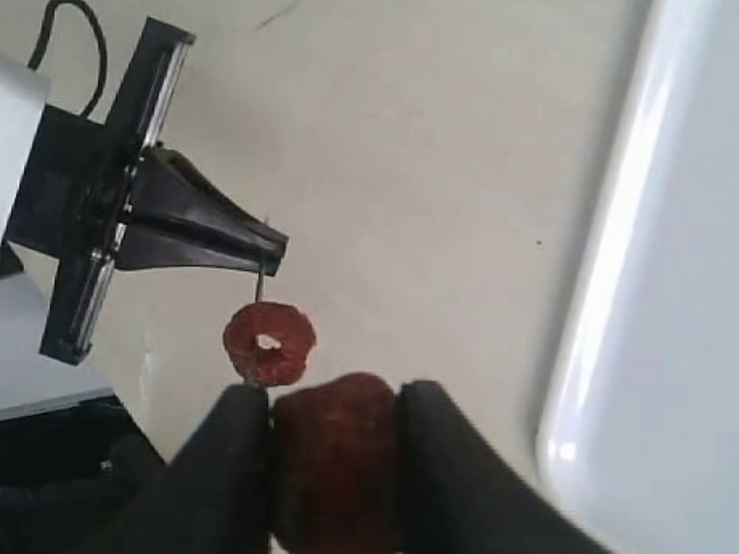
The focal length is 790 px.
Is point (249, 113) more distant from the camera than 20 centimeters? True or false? true
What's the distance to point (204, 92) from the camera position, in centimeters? 54.6 centimeters
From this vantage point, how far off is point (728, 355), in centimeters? 29.3 centimeters
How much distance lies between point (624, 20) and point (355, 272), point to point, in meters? 0.190 meters
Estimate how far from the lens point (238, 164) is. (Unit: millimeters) 518 millimeters
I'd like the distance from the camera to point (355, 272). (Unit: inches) 17.2 inches
